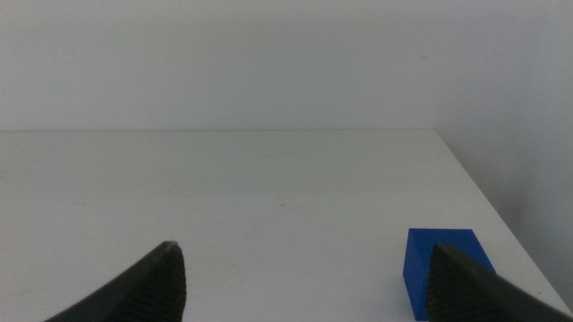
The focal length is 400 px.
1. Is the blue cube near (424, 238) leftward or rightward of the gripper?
Right.
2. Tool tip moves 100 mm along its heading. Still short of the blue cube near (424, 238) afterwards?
Yes.
